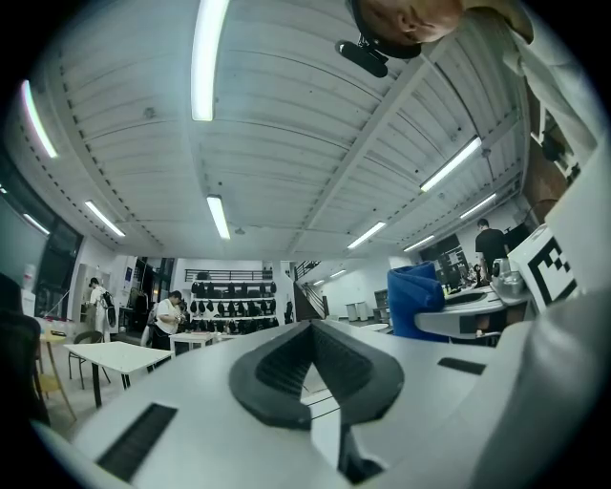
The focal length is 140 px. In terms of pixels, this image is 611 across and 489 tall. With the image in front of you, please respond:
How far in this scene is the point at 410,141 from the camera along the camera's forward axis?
1.47m

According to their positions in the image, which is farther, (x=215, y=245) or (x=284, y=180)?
(x=215, y=245)

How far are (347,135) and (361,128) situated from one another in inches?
7.48

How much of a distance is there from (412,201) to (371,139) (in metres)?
2.05

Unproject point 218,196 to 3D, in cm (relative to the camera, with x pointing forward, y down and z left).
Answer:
(165.7, -68.5, 118.2)

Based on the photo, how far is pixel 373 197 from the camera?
252.8 cm

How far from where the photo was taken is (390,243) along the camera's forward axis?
4.63 m

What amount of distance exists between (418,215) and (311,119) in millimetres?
3511

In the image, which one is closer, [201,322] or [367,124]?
[367,124]

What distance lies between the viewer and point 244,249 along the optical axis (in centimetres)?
395.6

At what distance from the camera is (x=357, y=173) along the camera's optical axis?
2000 mm

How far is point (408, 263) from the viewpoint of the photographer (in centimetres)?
450.2

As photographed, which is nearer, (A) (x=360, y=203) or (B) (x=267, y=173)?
(B) (x=267, y=173)

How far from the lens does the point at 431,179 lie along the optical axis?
1.67 metres

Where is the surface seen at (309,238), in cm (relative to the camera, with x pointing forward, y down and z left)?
(375.2, -25.8, -4.9)

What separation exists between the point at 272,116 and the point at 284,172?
0.78m

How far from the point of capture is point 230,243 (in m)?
3.51
